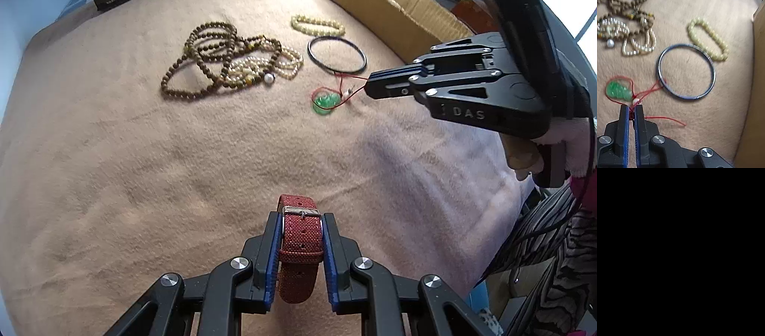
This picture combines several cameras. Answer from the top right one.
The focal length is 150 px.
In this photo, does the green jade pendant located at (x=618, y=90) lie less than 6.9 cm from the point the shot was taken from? No
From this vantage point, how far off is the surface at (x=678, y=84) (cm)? About 17.1 cm
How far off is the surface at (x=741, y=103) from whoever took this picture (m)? About 0.183 m
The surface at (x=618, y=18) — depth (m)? About 0.184 m
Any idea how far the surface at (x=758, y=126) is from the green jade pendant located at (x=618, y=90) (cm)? About 15.0 cm
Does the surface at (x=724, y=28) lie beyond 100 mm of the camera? Yes
